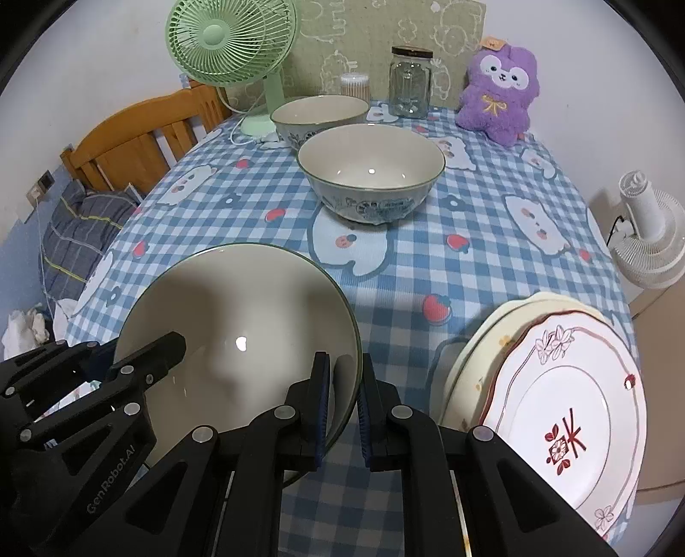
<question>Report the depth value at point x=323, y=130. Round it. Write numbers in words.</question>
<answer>Twenty-five centimetres.</answer>
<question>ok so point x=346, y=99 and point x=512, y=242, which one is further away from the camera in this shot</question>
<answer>Point x=346, y=99.</answer>
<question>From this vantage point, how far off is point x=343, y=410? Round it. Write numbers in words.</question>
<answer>Ten centimetres.</answer>
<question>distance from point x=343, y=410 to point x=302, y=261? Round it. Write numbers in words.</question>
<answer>Seven centimetres.</answer>
